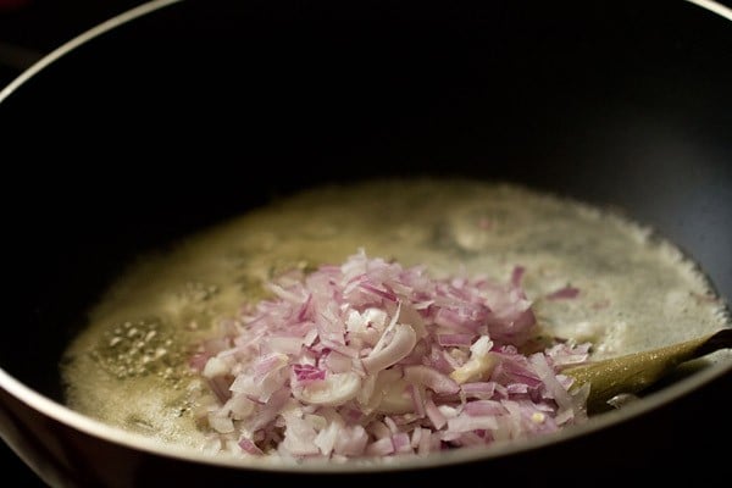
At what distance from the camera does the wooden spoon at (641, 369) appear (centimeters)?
35.2 cm
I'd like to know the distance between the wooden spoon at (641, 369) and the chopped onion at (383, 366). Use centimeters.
6.5 cm
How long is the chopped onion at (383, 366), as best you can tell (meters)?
0.094 m
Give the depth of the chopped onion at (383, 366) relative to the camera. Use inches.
13.3 in
